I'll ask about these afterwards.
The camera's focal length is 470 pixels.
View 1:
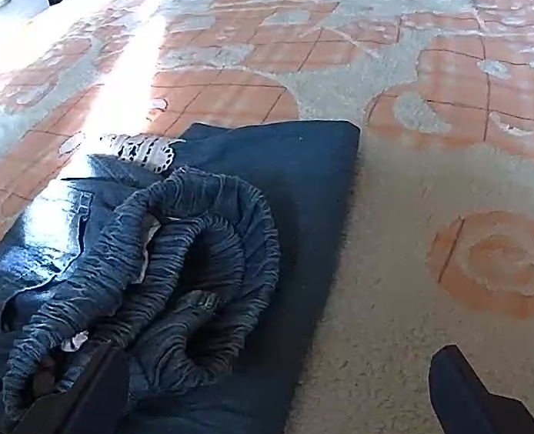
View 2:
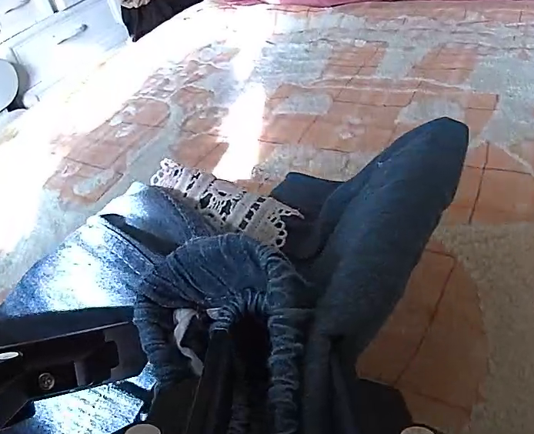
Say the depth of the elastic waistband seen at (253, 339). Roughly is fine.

122 mm

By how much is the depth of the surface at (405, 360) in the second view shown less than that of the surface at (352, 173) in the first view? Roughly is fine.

46 mm

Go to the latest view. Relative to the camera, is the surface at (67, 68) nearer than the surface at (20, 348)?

no

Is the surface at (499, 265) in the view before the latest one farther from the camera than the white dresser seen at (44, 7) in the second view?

no

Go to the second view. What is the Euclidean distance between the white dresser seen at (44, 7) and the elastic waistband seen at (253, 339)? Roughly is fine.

1707 mm

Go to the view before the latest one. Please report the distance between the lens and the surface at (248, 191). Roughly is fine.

194 mm

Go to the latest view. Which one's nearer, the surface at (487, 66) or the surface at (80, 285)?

the surface at (80, 285)

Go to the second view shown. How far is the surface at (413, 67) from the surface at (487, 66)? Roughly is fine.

75 mm

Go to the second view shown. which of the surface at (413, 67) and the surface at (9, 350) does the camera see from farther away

the surface at (413, 67)

